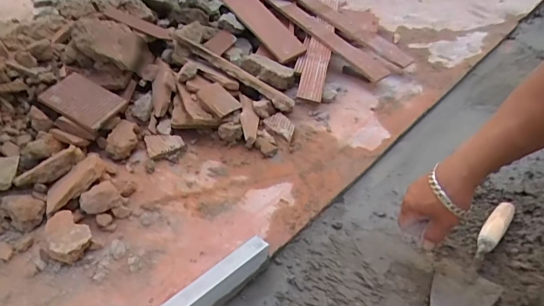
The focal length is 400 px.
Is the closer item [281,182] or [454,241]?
[454,241]

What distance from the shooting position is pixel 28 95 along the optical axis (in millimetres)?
832

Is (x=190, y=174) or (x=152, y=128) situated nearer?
(x=190, y=174)

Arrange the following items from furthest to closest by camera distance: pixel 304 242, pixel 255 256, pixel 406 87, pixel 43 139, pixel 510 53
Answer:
pixel 510 53
pixel 406 87
pixel 43 139
pixel 304 242
pixel 255 256

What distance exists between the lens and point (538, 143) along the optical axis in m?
0.45

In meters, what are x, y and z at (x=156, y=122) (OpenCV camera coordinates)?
(-0.256, -0.068, 0.886)

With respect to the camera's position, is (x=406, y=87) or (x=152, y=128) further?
(x=406, y=87)

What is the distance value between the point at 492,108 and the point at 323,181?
22.85 inches

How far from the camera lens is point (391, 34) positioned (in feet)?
4.94

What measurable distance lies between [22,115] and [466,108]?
1035 mm

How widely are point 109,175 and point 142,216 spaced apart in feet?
0.47

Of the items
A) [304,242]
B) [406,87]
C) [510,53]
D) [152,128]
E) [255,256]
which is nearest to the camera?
[255,256]

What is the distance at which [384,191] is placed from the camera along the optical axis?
76.2 centimetres

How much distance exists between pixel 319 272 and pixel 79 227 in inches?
14.83

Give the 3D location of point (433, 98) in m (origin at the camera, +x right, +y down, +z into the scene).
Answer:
(0.414, -0.139, 1.021)

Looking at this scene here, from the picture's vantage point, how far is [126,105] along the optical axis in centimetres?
89.1

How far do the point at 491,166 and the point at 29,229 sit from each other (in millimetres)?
691

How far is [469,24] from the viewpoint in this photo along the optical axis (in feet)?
5.27

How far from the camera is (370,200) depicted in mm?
730

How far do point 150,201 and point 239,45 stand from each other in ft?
1.86

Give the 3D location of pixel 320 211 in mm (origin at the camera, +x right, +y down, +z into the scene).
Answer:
(84, 102, 694)

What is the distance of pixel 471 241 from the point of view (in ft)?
2.16

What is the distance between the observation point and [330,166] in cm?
78.7
